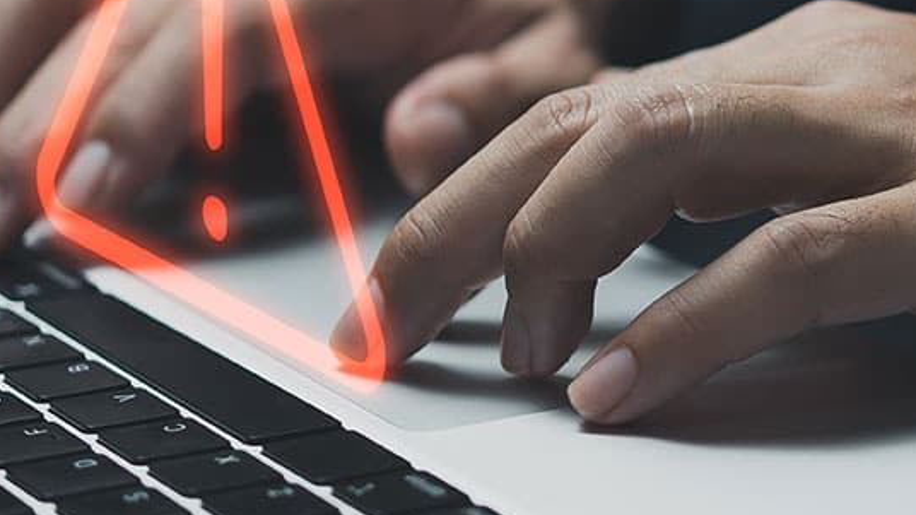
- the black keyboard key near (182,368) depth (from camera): 0.614 m
